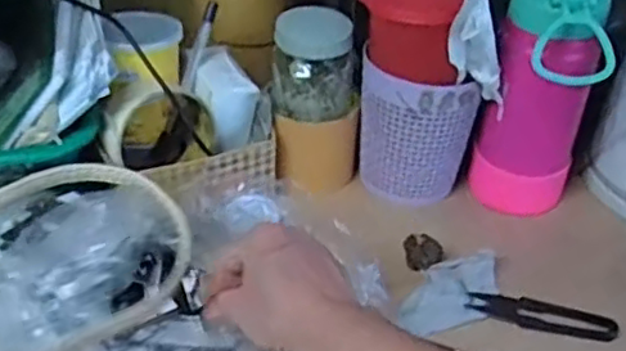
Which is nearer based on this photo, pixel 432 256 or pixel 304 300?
pixel 304 300

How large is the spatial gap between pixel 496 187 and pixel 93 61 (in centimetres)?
33.3

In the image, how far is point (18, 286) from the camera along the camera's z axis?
0.469m

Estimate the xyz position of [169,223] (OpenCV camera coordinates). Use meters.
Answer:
(-0.098, 0.032, 0.530)

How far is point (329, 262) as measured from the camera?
18.93 inches

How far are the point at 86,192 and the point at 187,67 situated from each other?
0.136 meters

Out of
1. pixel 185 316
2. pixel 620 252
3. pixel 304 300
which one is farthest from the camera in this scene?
pixel 620 252

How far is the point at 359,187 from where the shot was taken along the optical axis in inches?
25.83

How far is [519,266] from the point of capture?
622 millimetres

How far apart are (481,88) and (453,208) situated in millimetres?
118

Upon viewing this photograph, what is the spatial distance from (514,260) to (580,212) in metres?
0.066

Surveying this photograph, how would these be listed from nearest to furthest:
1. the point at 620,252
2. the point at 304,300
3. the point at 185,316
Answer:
the point at 304,300 < the point at 185,316 < the point at 620,252

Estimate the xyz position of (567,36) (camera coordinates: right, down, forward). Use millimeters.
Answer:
(177, -97, 548)

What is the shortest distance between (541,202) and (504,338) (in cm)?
12.0

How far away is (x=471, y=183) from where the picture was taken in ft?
2.146

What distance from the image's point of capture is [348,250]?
539 millimetres

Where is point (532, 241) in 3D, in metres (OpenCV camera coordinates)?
(0.176, 0.053, 0.630)

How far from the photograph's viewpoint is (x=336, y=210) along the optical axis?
0.648m

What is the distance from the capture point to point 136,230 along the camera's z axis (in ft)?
1.675

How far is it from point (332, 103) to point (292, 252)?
0.581ft

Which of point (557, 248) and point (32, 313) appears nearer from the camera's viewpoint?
point (32, 313)

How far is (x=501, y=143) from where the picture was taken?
62.2 centimetres

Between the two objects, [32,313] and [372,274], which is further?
[372,274]
